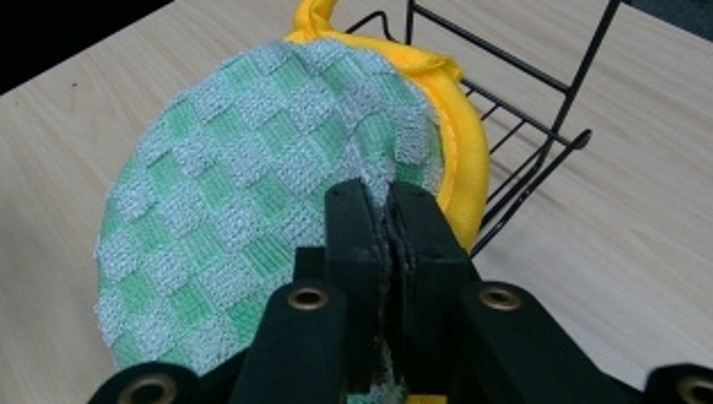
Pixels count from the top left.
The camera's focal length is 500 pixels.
Q: In this picture, how far from the camera is the surface at (185, 139)?
A) 7.1 centimetres B) 13.9 centimetres
A: B)
Q: Where along the depth axis is the surface at (130, 37), counting from the camera?
A) 59.2 centimetres B) 39.3 centimetres
A: B)
Q: Depth reading at the surface at (682, 200)?
A) 8.0 centimetres B) 15.1 centimetres C) 4.3 centimetres D) 28.3 centimetres
A: D)
Q: What's the distance from my viewpoint to the surface at (475, 137)?
A) 7.6 centimetres B) 13.9 centimetres
A: B)
Q: Which is closer to where the photo was taken from, the surface at (44, 182) or the surface at (441, 282)?
A) the surface at (441, 282) B) the surface at (44, 182)
A: A)
Q: distance from camera to the surface at (105, 191)?
A) 49.2 centimetres B) 30.8 centimetres
A: B)
Q: What is the distance between the surface at (441, 282) and the surface at (475, 137), measured point to point?
A) 7.1 centimetres B) 4.5 centimetres C) 11.3 centimetres
A: A)
